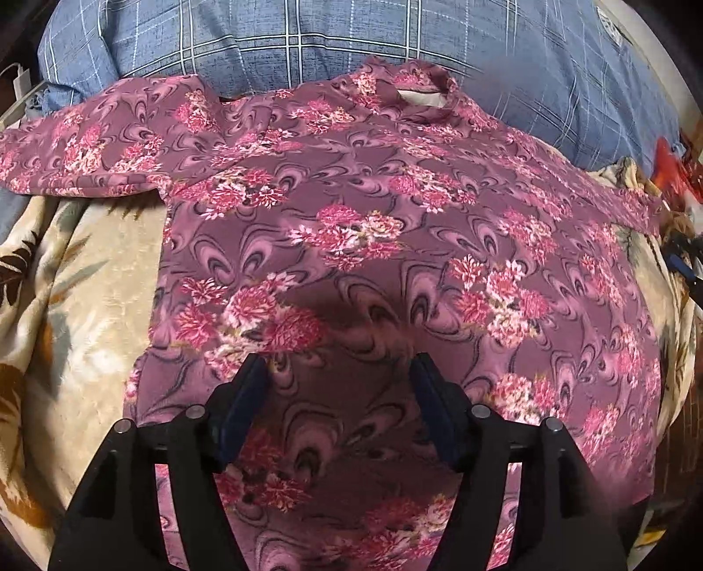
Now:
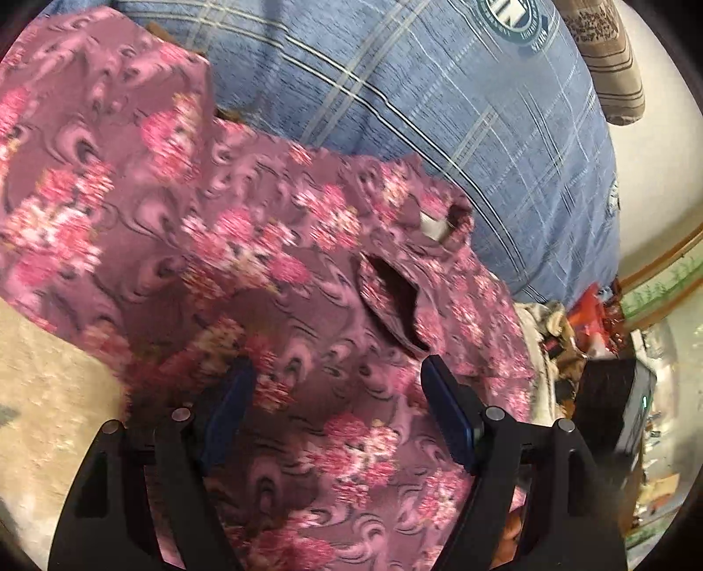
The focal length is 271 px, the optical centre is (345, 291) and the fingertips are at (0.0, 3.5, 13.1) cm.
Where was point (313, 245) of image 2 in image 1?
[309, 134]
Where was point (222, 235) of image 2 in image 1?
[237, 143]
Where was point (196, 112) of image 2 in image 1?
[201, 97]
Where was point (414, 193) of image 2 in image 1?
[380, 77]
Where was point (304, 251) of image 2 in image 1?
[302, 138]
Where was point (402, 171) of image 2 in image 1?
[365, 69]
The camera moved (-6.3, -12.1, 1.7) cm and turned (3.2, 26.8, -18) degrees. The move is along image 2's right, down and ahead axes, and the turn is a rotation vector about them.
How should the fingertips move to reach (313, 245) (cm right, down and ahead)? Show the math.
Same point in image 1: (309, 134)
Lens distortion: too large to triangulate
Depth by eye ≈ 16.7 cm
Right of the camera = (x - centre x) * depth / focal length = (313 - 345) * 16.7 / 271 = -2.0 cm
Down from the camera = (y - centre y) * depth / focal length = (245 - 291) * 16.7 / 271 = -2.8 cm
From the fingertips = (right, down, depth) - fingertips = (-2.0, -2.8, 16.7) - (0.0, 3.5, 13.1) = (-2.0, -6.3, 3.6) cm
Would closing now pinch that exact spot? no
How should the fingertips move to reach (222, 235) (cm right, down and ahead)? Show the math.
Same point in image 1: (237, 143)
Lens distortion: too large to triangulate
Depth by eye ≈ 12.5 cm
Right of the camera ≈ -6.2 cm
Down from the camera ≈ -2.9 cm
From the fingertips = (right, down, depth) - fingertips = (-6.2, -2.9, 12.5) - (0.0, 3.5, 13.1) = (-6.2, -6.4, -0.6) cm
Would closing now pinch that exact spot? no
